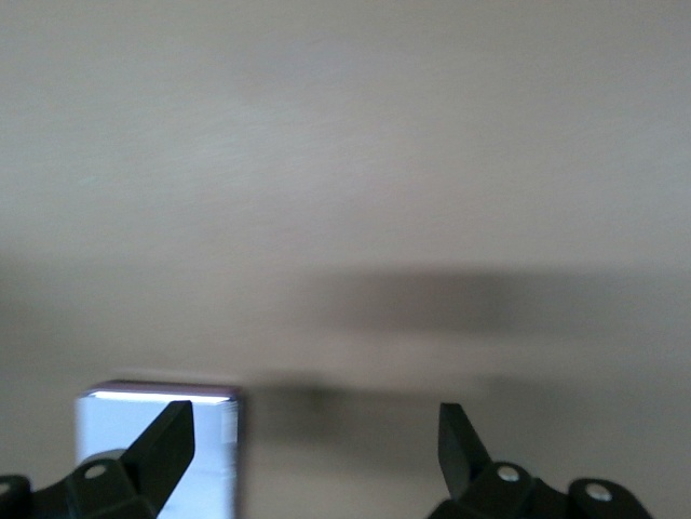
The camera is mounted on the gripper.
Measured left/right from the fingertips, the phone at column 116, row 410 sits 9.8cm left.
Only counting the approach direction, the phone at column 116, row 410 is forward of the fingertip plane by 3.0cm.
